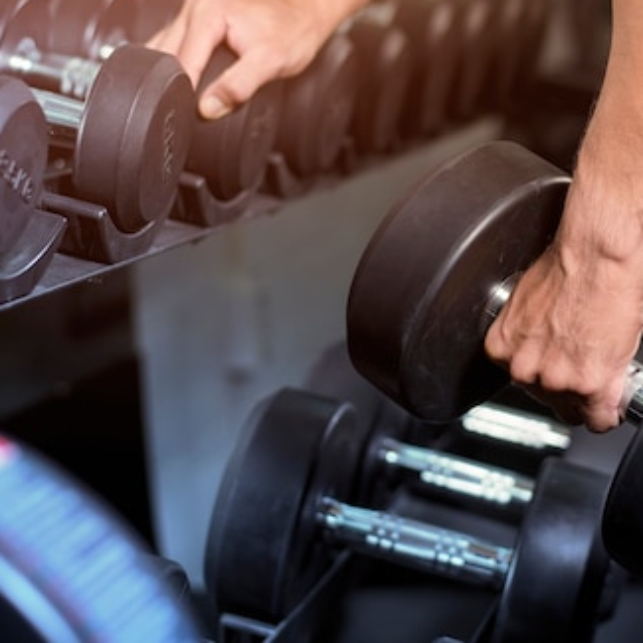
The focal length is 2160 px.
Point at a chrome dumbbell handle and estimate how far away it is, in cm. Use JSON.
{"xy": [414, 545], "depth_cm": 140.7}
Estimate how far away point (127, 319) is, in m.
1.777
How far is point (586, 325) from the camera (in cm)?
121.9
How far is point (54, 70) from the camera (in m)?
1.328
